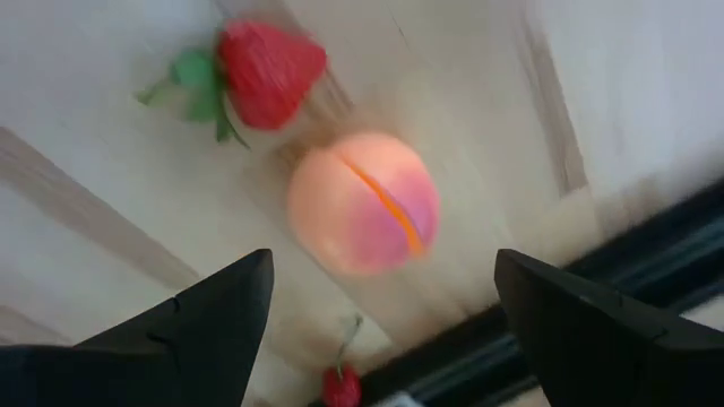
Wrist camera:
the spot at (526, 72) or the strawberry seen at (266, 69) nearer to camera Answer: strawberry seen at (266, 69)
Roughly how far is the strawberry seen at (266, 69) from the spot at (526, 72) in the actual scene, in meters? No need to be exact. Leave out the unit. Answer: 0.10
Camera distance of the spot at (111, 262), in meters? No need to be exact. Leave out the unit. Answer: 0.16
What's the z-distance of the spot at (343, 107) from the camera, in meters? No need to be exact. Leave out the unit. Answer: 0.14
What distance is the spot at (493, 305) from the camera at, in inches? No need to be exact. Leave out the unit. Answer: 9
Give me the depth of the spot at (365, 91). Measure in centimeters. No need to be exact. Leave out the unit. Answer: 14
